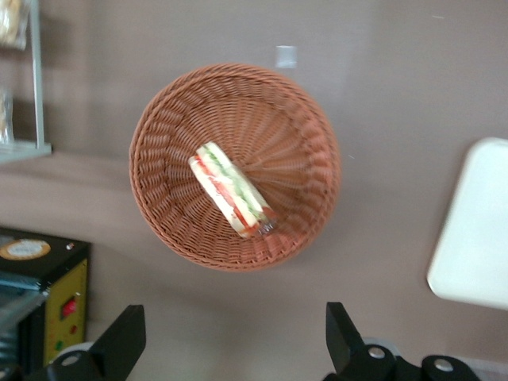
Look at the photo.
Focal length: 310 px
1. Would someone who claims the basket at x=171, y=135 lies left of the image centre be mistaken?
No.
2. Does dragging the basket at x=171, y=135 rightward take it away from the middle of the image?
No.
